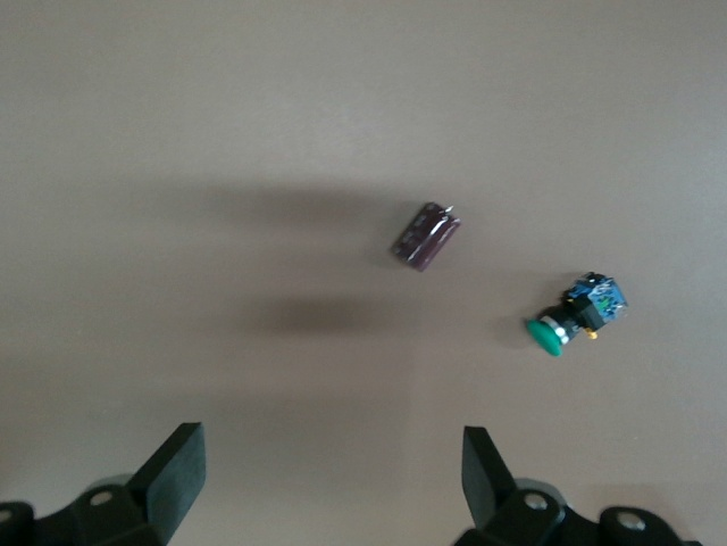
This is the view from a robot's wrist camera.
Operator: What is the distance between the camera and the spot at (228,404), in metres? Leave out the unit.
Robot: 0.392
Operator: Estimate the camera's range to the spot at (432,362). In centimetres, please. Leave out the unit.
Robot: 40.1
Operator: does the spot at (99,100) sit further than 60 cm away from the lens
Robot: no
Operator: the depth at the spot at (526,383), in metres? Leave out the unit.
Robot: 0.415
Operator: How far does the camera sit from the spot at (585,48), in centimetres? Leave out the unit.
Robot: 34.7
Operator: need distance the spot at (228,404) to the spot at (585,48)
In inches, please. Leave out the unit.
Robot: 16.6
